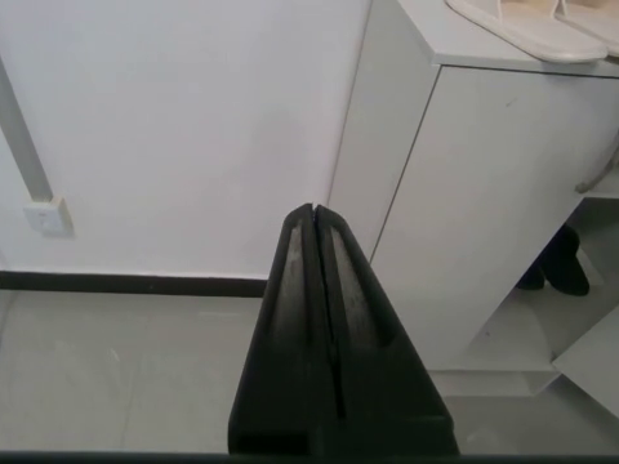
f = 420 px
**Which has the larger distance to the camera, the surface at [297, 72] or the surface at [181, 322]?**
The surface at [181, 322]

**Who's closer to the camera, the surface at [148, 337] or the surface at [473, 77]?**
The surface at [473, 77]

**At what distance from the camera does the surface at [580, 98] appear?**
46.8 centimetres

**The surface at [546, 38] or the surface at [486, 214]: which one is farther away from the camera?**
The surface at [486, 214]

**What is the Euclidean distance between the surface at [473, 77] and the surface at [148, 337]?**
87.2 centimetres

